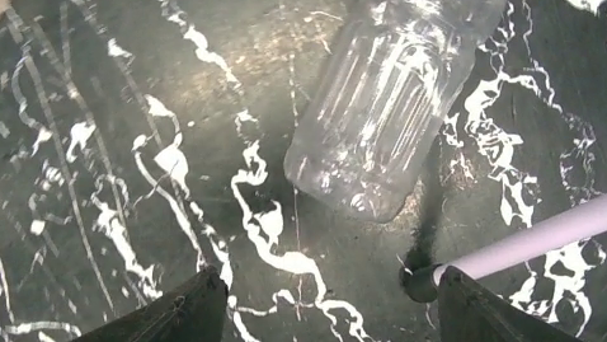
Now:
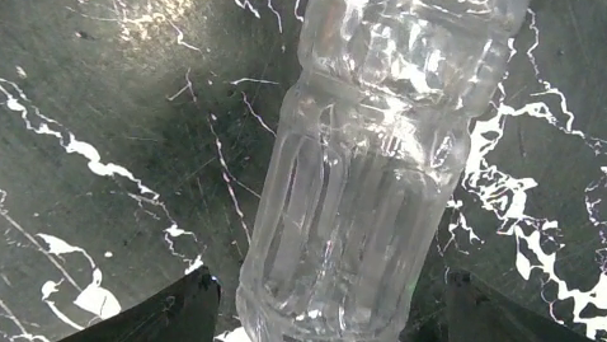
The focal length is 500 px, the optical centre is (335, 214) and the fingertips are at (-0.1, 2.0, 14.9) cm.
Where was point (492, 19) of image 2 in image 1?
out of view
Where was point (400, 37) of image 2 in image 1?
out of view
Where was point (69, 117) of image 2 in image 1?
[193, 13]
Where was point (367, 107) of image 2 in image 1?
[408, 4]
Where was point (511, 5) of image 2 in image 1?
out of view
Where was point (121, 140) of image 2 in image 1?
[224, 41]
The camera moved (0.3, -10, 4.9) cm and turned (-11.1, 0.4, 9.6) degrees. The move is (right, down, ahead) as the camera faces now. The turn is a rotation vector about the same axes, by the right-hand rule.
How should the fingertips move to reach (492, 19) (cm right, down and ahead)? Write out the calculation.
Same point in image 1: out of view, so can't triangulate
Depth ≈ 14.0 cm
Right of the camera = (x - centre x) * depth / focal length = (492 - 335) * 14.0 / 500 = 4.4 cm
Down from the camera = (y - centre y) * depth / focal length = (19 - 214) * 14.0 / 500 = -5.5 cm
Offset = (right, down, depth) - fingertips = (4.4, -5.5, 14.0) - (-0.1, 2.0, 14.9) = (4.5, -7.5, -0.9) cm
Would closing now pinch that exact spot? no
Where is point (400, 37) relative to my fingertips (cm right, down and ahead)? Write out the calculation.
Same point in image 1: out of view, so can't triangulate
Depth ≈ 13.8 cm
Right of the camera = (x - centre x) * depth / focal length = (400 - 335) * 13.8 / 500 = 1.8 cm
Down from the camera = (y - centre y) * depth / focal length = (37 - 214) * 13.8 / 500 = -4.9 cm
Offset = (right, down, depth) - fingertips = (1.8, -4.9, 13.8) - (-0.1, 2.0, 14.9) = (1.9, -6.9, -1.1) cm
Would closing now pinch that exact spot? no
